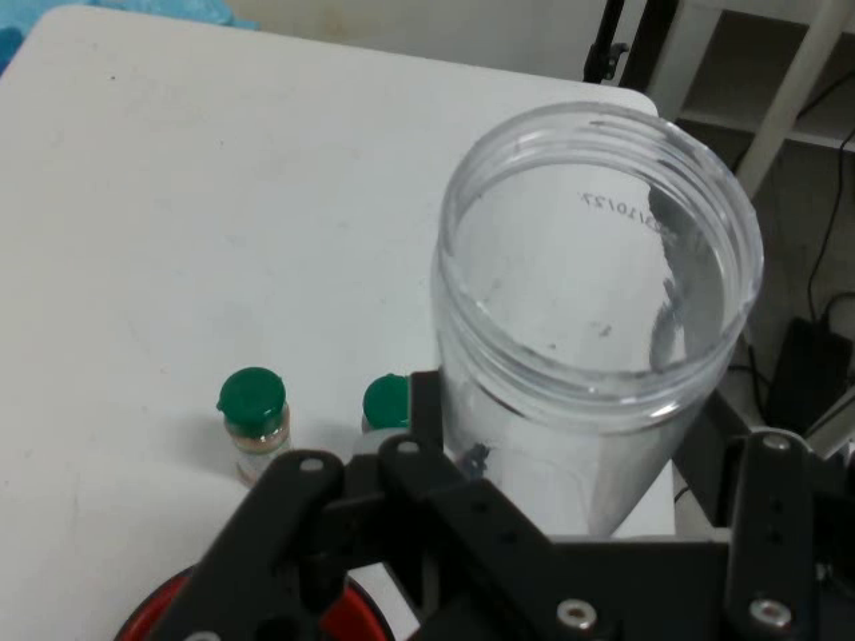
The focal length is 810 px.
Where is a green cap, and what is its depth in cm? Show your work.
Pixel: (250, 403)
Endpoints: (242, 434), (262, 368)
Size in the image = sqrt((262 - 242)**2 + (434 - 368)**2) = 69 px
Physical size ~ 3.9 cm
Distance from the camera = focal length * physical size / size in the image = 810 * 3.9 / 69 = 45.8 cm
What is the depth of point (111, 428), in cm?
54.7
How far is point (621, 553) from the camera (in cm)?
11.7
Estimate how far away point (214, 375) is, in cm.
57.4
